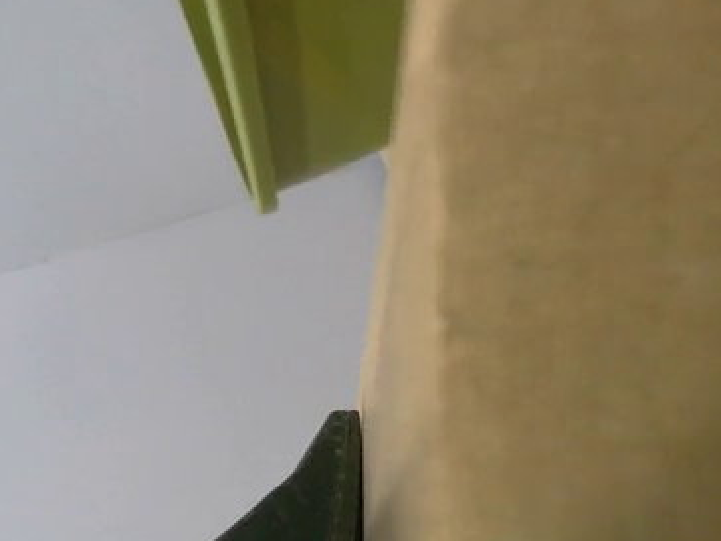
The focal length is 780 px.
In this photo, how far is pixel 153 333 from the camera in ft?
2.72

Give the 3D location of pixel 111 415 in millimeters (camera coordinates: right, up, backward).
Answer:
(-254, -148, -791)

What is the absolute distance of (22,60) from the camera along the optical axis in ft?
2.00

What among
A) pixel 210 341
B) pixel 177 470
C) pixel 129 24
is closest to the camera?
pixel 129 24

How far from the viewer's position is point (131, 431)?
0.79 metres

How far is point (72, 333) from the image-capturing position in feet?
2.71

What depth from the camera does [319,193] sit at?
0.90 metres

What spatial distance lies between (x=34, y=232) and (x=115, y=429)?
21.6 cm

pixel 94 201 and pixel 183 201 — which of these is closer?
pixel 94 201

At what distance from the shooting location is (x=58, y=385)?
80.4cm

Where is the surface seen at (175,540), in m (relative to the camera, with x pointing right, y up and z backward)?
(-0.180, -0.262, -0.741)

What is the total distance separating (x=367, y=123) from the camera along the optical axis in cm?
37.3

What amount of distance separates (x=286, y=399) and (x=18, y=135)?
1.145 feet

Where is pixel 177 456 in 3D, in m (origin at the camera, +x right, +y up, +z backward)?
(-0.184, -0.188, -0.775)

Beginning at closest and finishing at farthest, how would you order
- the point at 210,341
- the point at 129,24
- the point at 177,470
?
the point at 129,24, the point at 177,470, the point at 210,341

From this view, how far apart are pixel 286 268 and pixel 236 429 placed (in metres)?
0.18

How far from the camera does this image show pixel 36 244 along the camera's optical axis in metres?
0.82

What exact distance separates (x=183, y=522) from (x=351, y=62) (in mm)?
564

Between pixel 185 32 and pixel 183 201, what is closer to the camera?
pixel 185 32

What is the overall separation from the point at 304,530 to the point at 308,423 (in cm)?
71.6

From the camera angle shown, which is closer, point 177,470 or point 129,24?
point 129,24

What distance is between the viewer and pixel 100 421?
78.9cm

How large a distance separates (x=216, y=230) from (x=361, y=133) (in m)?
0.53
